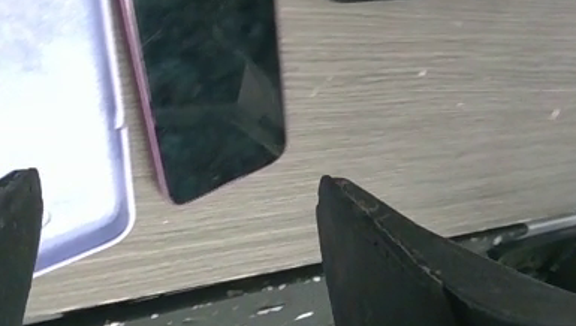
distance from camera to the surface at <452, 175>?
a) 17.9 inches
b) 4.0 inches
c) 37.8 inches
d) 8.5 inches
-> a
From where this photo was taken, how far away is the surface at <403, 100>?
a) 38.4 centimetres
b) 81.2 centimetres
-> a
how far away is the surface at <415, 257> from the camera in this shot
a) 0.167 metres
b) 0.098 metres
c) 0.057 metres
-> b
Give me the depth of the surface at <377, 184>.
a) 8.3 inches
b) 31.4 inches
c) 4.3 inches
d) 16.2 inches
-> d
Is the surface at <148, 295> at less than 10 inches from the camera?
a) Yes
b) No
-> b
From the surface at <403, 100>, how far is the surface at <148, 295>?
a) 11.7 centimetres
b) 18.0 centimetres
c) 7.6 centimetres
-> b
